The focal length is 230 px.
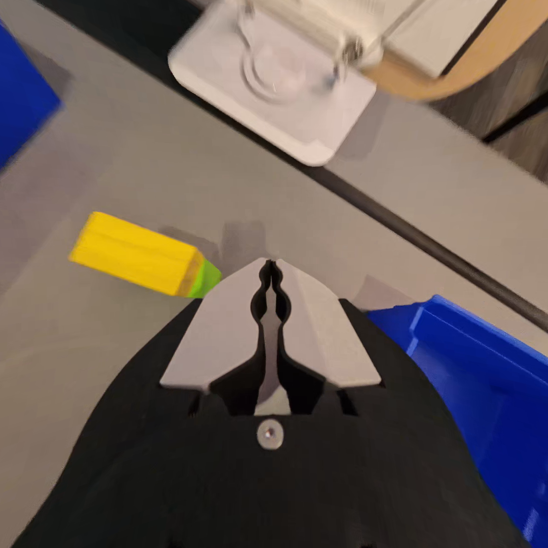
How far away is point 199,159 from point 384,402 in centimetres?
29.0

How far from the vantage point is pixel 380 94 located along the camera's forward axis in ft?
0.991

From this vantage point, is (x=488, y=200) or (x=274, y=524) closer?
(x=274, y=524)

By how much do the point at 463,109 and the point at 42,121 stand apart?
1689 millimetres

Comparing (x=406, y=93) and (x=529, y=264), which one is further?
(x=529, y=264)

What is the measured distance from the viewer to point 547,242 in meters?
0.299

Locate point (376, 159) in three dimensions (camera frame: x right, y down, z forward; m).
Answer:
(0.130, -0.145, 0.290)

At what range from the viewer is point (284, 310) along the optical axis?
9.7 cm

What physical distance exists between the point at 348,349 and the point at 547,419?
12.27 inches

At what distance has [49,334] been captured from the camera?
22.8cm

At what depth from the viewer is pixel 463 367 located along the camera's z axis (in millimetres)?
262

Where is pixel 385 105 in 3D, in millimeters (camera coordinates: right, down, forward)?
(146, -221, 301)

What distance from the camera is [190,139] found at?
0.881ft

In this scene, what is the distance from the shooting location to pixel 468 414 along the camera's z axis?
25.9 centimetres

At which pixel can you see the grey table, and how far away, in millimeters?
(133, 154), 259 millimeters

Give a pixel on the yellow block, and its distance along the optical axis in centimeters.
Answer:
(133, 261), 13.0 centimeters

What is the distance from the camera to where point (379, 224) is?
0.279 metres

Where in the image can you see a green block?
[207, 281]

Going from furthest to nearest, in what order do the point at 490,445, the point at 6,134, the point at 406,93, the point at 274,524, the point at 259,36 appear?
the point at 259,36, the point at 490,445, the point at 6,134, the point at 406,93, the point at 274,524

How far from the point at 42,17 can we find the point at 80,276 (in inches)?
12.27
